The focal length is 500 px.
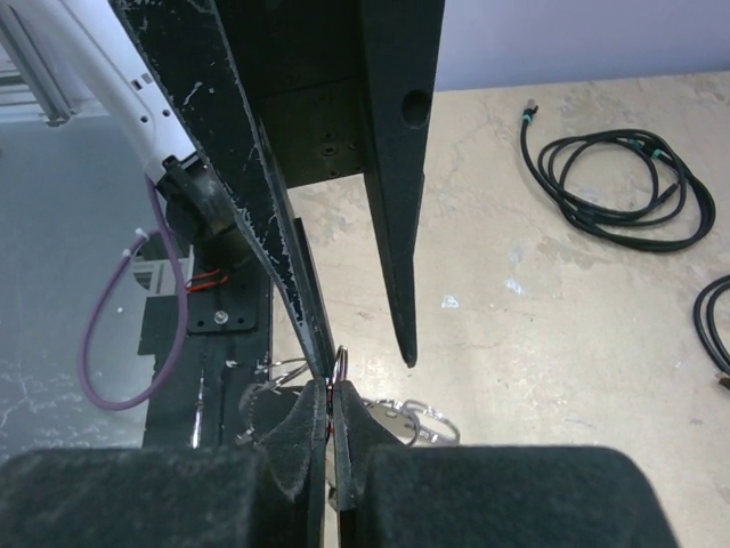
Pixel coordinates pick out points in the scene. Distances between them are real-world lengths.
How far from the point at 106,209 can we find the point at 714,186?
71.2 cm

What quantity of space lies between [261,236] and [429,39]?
0.213 feet

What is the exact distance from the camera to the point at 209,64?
0.11 meters

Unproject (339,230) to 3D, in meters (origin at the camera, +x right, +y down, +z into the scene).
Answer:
(-0.030, -0.049, 0.560)

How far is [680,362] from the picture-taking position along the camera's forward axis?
1.540 feet

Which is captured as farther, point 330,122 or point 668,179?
point 668,179

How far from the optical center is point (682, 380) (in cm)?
46.0

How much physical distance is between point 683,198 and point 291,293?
1.902 ft

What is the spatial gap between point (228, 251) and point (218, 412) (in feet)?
0.52

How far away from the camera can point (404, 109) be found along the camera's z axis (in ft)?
0.42

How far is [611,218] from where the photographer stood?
1.815 ft

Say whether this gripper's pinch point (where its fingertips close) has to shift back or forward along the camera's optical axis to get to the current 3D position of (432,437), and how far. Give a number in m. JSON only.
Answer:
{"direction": "forward", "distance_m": 0.282}

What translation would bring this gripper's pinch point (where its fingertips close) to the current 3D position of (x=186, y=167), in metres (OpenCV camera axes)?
(-0.139, -0.117, 0.259)

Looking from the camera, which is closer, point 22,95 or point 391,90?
point 391,90

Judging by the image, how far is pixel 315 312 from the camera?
14.9 cm

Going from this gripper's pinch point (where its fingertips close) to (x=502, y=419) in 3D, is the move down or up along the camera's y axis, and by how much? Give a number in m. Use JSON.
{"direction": "down", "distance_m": 0.099}

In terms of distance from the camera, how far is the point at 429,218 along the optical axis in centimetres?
56.7

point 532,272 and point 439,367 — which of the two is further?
point 532,272

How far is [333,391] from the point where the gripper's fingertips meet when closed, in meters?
0.02

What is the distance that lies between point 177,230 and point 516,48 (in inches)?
20.32

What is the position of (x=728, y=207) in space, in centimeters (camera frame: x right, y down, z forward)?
(40.7, -7.5, 57.5)

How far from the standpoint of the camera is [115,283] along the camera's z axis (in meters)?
0.51

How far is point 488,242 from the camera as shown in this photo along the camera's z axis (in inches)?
21.57

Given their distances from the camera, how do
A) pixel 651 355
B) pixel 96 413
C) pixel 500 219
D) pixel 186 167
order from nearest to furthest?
pixel 186 167, pixel 96 413, pixel 651 355, pixel 500 219

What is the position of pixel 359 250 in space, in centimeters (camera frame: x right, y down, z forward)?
(-0.6, -2.5, 54.3)

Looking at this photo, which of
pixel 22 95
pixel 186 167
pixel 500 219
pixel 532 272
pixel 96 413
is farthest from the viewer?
pixel 22 95

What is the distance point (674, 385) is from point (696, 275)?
0.13 meters
